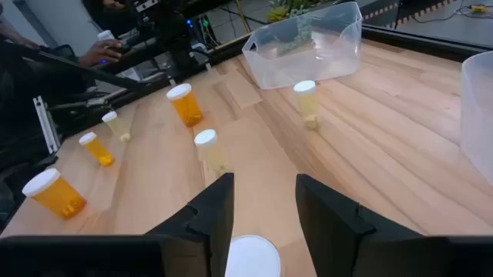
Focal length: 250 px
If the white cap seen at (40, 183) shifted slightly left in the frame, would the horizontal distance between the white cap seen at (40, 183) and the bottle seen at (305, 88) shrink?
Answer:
No
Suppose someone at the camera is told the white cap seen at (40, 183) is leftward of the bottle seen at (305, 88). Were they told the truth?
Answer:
Yes
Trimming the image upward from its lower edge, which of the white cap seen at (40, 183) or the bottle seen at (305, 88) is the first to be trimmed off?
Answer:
The white cap
